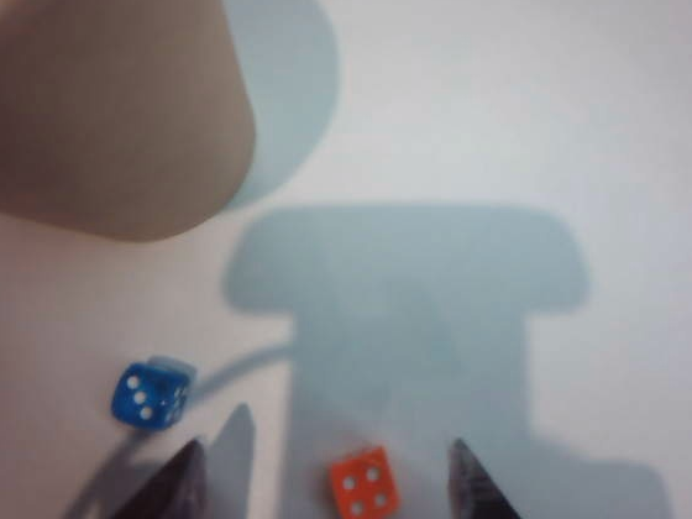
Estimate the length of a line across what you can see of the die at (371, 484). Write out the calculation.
Actual size ≈ 1.3 cm
Endpoints: (332, 498), (393, 477)
Apparent size = √((393 − 332)² + (498 − 477)²) = 65 px
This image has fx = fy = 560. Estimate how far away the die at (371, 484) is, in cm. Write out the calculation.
Depth = focal length × actual size / apparent size = 560 × 1.3 / 65 = 11.2 cm
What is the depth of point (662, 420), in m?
0.129
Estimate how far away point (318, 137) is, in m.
0.144
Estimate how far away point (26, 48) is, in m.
0.054
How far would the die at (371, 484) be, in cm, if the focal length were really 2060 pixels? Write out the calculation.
Depth = focal length × actual size / apparent size = 2060 × 1.3 / 65 = 41.2 cm
